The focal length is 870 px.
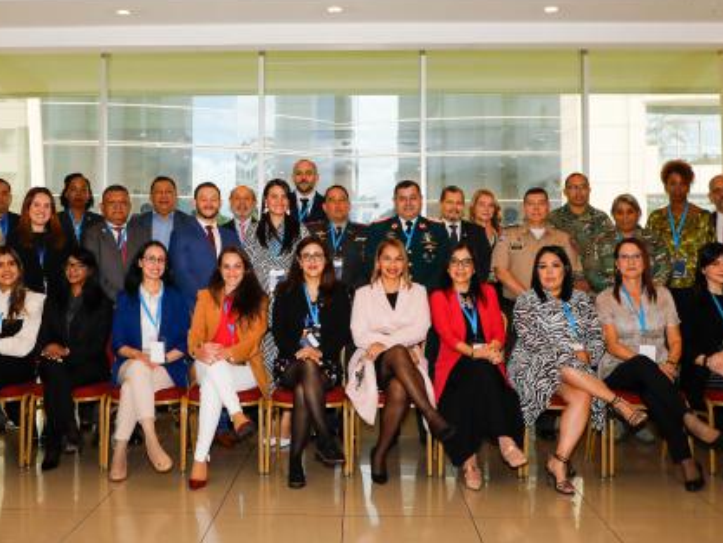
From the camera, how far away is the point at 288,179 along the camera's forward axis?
30.5ft

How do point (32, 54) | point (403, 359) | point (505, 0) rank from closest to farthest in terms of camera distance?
point (403, 359)
point (505, 0)
point (32, 54)

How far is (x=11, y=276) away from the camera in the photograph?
516 centimetres

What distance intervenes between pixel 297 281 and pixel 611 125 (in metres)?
5.18

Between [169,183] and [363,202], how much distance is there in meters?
3.51

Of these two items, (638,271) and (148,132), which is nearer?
(638,271)

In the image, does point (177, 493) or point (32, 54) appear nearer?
point (177, 493)

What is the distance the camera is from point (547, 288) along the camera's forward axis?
198 inches

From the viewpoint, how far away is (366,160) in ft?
30.4

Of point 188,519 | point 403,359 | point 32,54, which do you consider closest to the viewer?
point 188,519

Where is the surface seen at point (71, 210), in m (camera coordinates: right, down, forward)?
(-2.12, -0.44, 6.34)

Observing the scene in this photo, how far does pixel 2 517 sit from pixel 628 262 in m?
3.60

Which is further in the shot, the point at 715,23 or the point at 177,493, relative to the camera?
the point at 715,23

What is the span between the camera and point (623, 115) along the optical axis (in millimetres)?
9075

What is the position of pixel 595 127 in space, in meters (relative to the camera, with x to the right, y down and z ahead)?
(2.44, -1.50, 9.09)

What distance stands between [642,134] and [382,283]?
5.06 metres

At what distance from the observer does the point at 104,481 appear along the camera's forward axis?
4.78 meters

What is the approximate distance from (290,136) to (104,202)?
3544mm

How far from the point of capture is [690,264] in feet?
20.2

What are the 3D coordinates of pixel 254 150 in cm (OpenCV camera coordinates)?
(-115, -129, 924)

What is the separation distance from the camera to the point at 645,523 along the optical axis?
13.5 feet

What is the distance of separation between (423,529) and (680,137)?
652 centimetres

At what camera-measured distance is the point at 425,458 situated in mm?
5443
